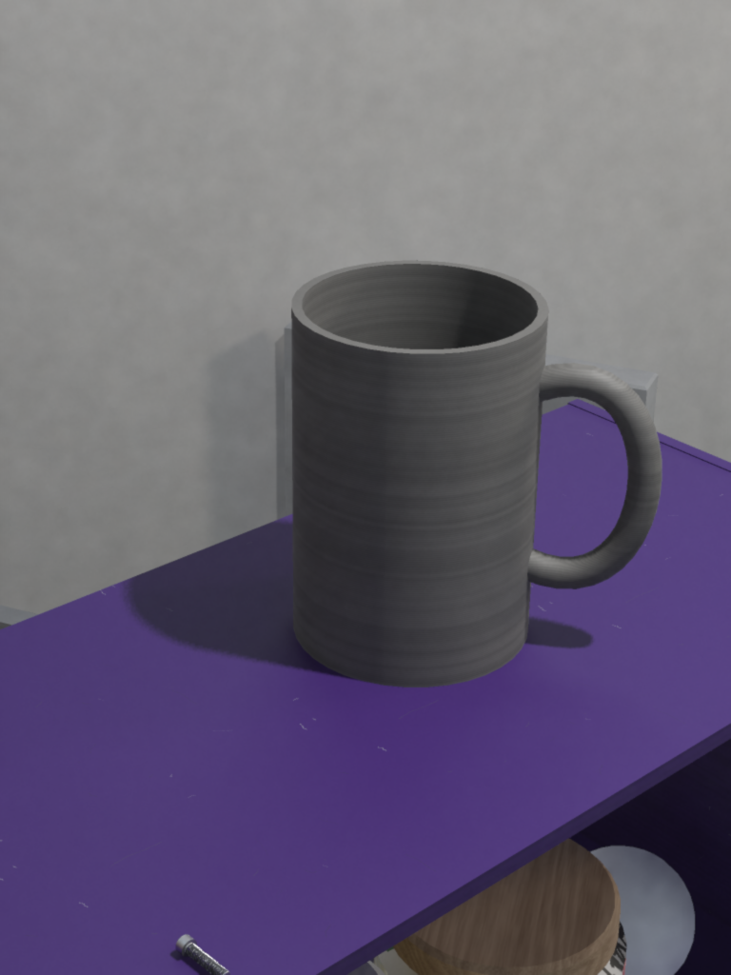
* **the bolt at (199, 955) to the mug at (435, 469) straight line:** 15.1 cm
* **z offset the mug at (435, 469) from the bolt at (199, 955):** 7.7 cm
* **range to pixel (208, 333):** 266.6 cm
* **pixel (208, 333) distance from pixel (304, 515):** 216.4 cm
* **pixel (304, 515) depth estimate:** 52.7 cm
* **Euclidean pixel (720, 422)–pixel (361, 503):** 244.9 cm
* **proximity winner pixel (227, 92) vs pixel (378, 553):** pixel (378, 553)
